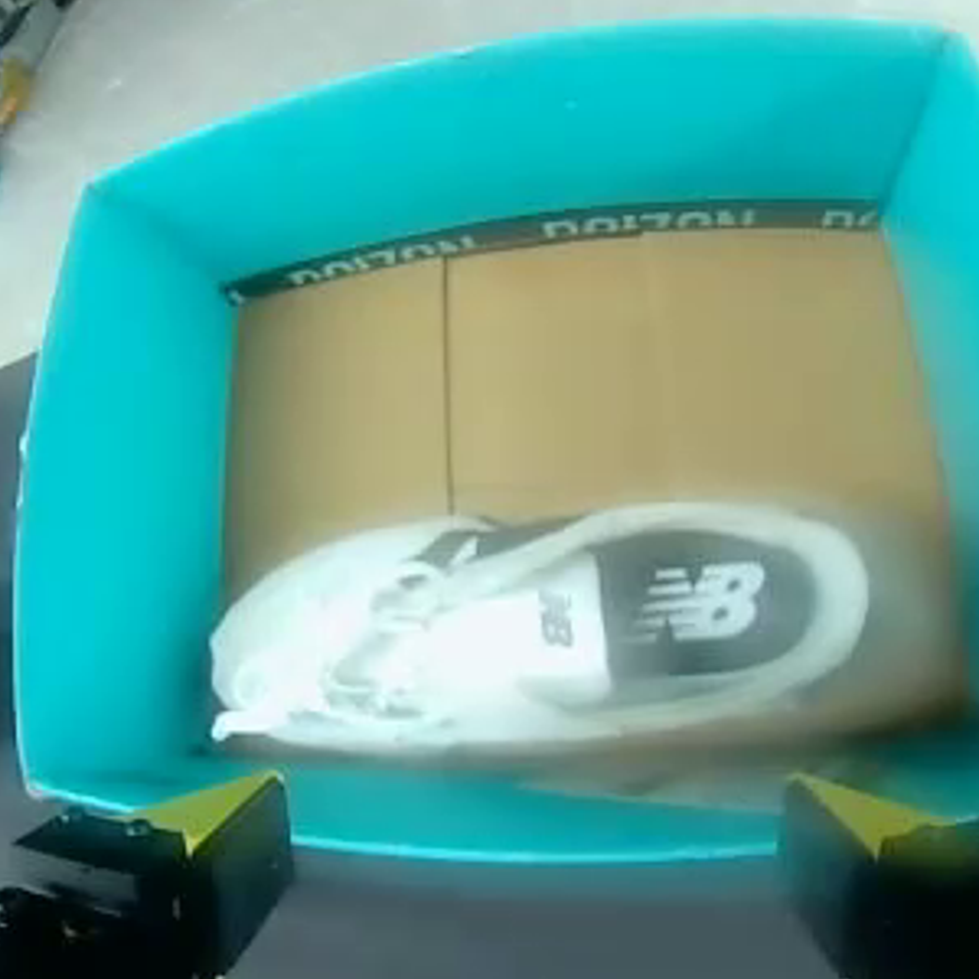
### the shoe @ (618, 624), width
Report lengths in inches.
roughly 3.0in

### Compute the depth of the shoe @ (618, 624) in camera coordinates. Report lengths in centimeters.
roughly 23.4cm

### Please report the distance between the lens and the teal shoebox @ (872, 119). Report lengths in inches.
roughly 9.7in

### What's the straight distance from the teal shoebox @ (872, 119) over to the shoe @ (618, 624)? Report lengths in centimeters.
roughly 25.4cm

